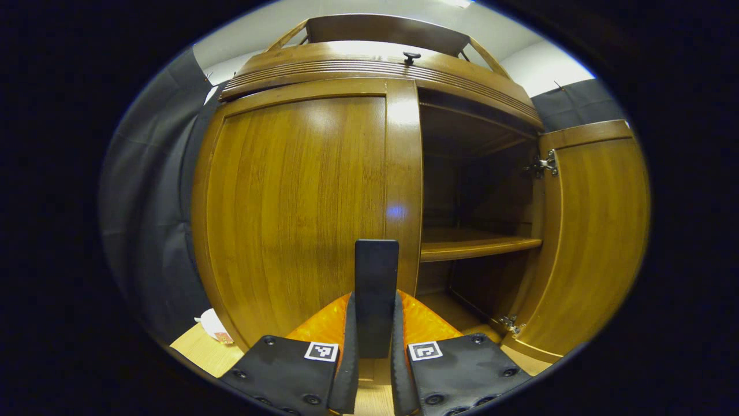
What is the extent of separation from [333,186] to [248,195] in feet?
0.31

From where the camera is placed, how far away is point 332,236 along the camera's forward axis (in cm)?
16.9

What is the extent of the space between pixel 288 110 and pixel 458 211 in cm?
56.1

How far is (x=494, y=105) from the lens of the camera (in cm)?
19.3

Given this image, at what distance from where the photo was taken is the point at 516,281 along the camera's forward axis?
0.27 metres

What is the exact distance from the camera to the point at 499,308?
0.987ft

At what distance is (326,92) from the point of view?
15.7 cm

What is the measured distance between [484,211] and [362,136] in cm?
41.6

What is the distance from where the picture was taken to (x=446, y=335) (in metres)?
0.07

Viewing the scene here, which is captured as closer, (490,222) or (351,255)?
(351,255)

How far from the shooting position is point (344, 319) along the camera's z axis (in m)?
0.10

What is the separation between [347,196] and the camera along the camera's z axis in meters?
0.17

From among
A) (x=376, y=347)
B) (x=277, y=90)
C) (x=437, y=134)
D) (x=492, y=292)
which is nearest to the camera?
(x=376, y=347)

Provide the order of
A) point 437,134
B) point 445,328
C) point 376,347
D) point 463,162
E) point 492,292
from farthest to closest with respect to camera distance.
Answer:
1. point 463,162
2. point 492,292
3. point 437,134
4. point 376,347
5. point 445,328

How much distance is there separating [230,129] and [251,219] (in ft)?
0.46

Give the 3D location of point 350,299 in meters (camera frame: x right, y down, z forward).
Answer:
(-0.015, 0.078, 0.127)

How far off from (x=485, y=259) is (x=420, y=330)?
44.1 centimetres

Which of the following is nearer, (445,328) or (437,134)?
(445,328)

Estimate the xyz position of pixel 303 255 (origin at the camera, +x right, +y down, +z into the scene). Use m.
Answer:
(-0.065, 0.050, 0.168)

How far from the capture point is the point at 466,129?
10.18 inches

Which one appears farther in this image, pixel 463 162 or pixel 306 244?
pixel 463 162

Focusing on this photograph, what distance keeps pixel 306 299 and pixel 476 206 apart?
0.49 m

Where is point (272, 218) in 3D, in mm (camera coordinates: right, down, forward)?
(-97, 8, 167)
